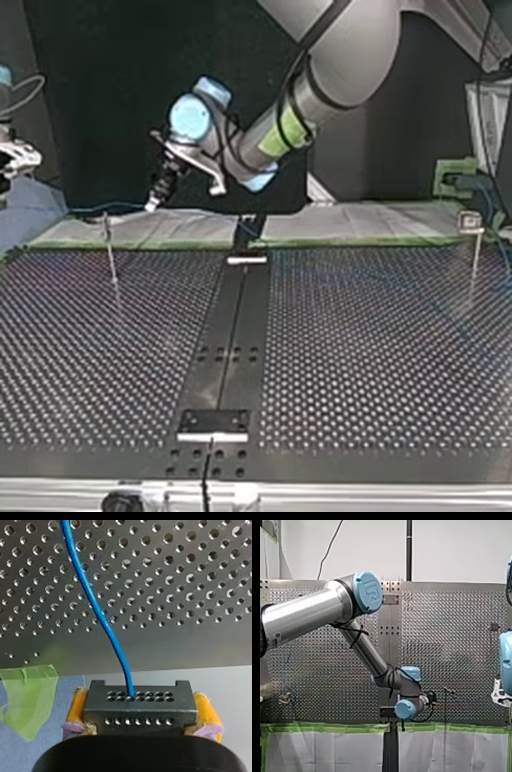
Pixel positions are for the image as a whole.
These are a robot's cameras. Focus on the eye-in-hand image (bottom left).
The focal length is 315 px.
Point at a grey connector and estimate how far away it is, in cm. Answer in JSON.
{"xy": [139, 706], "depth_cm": 11.4}
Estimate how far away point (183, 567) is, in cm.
30.0
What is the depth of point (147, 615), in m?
0.334
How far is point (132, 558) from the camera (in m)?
0.294
